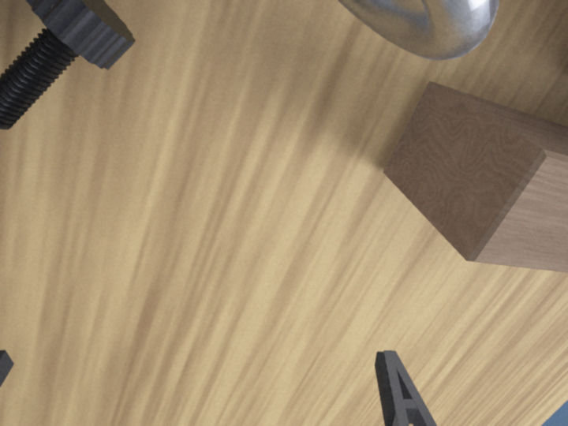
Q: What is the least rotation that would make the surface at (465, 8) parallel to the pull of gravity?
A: about 51 degrees
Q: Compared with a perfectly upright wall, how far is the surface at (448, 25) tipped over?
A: about 21 degrees
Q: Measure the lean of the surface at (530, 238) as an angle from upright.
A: about 90 degrees
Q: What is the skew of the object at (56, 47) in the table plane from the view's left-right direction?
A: about 39 degrees
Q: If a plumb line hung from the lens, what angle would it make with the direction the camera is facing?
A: about 39 degrees
